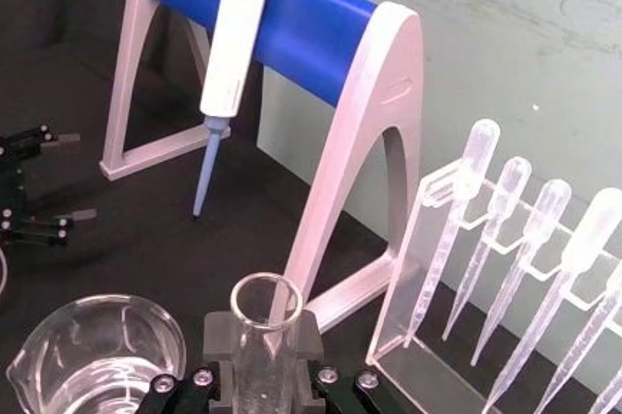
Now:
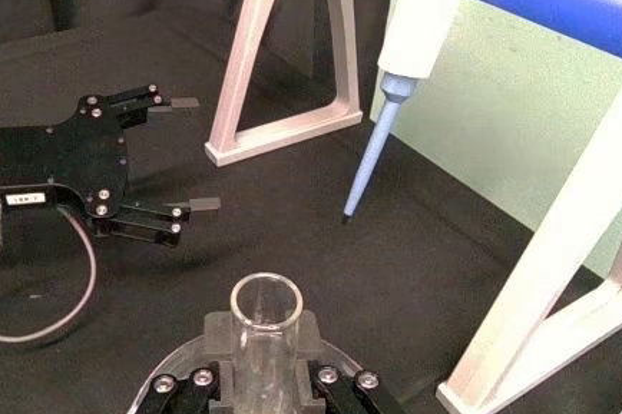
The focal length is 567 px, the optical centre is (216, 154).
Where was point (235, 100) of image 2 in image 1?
[119, 128]
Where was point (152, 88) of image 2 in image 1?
[43, 127]
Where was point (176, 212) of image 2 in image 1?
[63, 222]
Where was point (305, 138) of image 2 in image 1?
[181, 153]
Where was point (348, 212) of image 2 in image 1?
[196, 213]
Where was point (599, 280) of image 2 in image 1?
[385, 248]
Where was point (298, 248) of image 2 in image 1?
[171, 242]
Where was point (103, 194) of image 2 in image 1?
[7, 212]
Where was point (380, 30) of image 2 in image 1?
hidden
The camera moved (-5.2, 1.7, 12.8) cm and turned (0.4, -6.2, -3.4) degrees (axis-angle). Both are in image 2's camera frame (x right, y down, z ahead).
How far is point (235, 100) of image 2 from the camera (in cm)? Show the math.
Match in image 1: (119, 128)
Lens distortion: small
Without the rotation = (119, 128) rotated by (-0.4, 6.2, 3.4) degrees = (183, 128)
Parallax in x = 183 - 235 = -52 px
Pixels from centre = 183 - 216 = -33 px
Depth = (focal length * move right - pixels from centre * move ahead) / parallax = (567 * (-5.2) - (-33) * 12.8) / (-52) = (-2948.4 - (-422.4)) / (-52) = -2526 / (-52) = 48.6 cm
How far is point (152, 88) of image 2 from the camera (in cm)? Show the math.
Match in image 1: (43, 127)
Lens distortion: small
Without the rotation = (43, 127) rotated by (-0.4, 6.2, 3.4) degrees = (110, 123)
Parallax in x = 110 - 152 = -42 px
Pixels from centre = 110 - 216 = -106 px
Depth = (focal length * move right - pixels from centre * move ahead) / parallax = (567 * (-5.2) - (-106) * 12.8) / (-42) = (-2948.4 - (-1356.8)) / (-42) = -1591.6 / (-42) = 37.9 cm
